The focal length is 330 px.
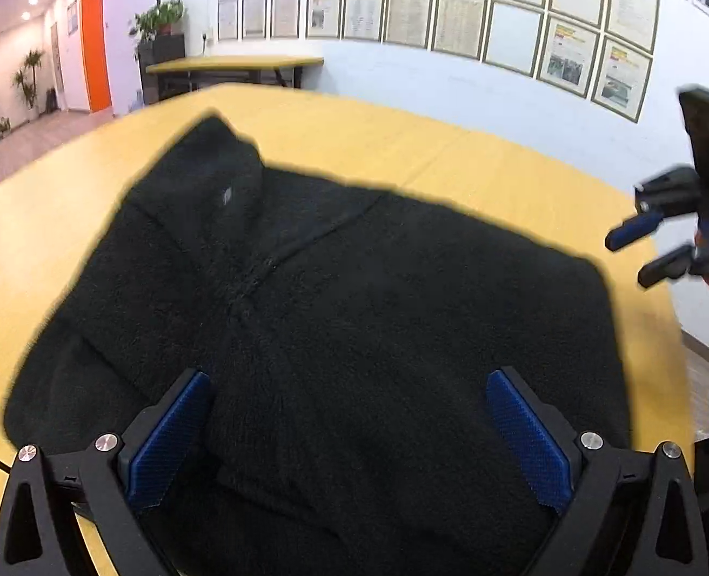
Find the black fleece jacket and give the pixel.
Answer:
[344,330]

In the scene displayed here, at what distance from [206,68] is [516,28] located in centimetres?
177.1

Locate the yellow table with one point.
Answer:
(14, 243)

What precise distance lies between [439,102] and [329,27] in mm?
752

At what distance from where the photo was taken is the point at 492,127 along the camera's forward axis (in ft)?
4.38

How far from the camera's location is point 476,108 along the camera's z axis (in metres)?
1.32

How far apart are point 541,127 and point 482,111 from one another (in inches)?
11.29

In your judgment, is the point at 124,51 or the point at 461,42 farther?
the point at 124,51

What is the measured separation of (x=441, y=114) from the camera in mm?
1431

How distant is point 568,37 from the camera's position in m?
0.88

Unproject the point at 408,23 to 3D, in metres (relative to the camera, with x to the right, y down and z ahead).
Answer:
(0.255, -1.241, 1.213)

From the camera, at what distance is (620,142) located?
101.0 centimetres

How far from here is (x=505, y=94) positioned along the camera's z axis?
1.21 m

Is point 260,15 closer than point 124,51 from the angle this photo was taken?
Yes

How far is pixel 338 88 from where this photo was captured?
164.7 centimetres

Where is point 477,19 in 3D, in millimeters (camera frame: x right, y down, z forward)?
(538, -1157, 1039)

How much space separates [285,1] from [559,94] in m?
1.59

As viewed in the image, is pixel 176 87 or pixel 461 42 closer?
pixel 461 42

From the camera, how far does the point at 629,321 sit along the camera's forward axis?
28.8 centimetres

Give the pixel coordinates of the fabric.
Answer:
(527, 306)
